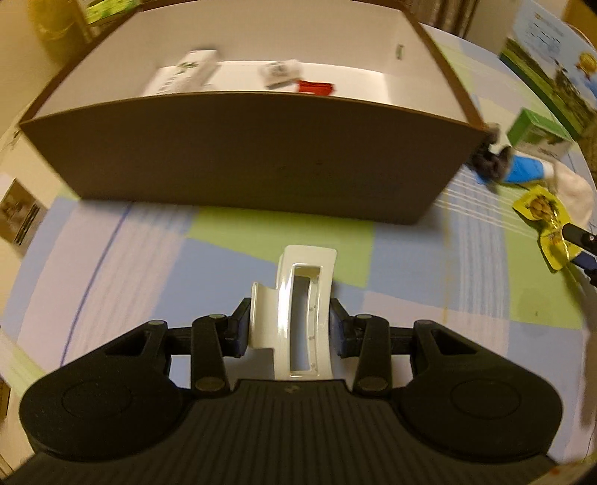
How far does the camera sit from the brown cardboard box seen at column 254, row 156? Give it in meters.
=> 0.166 m
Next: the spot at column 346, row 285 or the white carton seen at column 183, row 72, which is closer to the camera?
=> The spot at column 346, row 285
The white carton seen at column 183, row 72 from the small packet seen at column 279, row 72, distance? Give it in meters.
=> 0.118 m
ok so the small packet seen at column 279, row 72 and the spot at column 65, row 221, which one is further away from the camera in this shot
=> The small packet seen at column 279, row 72
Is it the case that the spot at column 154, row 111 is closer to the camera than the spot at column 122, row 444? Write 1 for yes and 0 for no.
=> 0
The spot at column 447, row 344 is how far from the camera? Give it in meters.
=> 0.075 m
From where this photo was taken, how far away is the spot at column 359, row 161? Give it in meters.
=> 0.161 m
